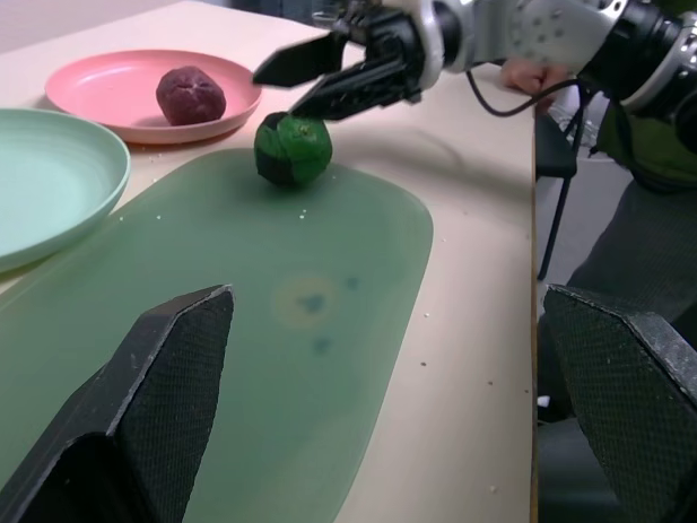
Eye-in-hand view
Seen from the camera, pixel <388, 148> lies at a depth of 42.1 cm.
Seen from the camera, the dark green ball at <293, 150> lies at a depth of 31.2 cm.
Seen from the camera, pixel <208, 215> lies at a depth of 31.2 cm.
Seen from the camera, pixel <686, 484> lies at a depth of 6.1 cm.
Seen from the camera, pixel <391, 383> lies at a depth of 22.7 cm.
Seen from the camera, pixel <463, 423> lies at a depth of 21.5 cm.
Between pixel <119, 177> and pixel <90, 90>, the object deeper in the scene is pixel <90, 90>.
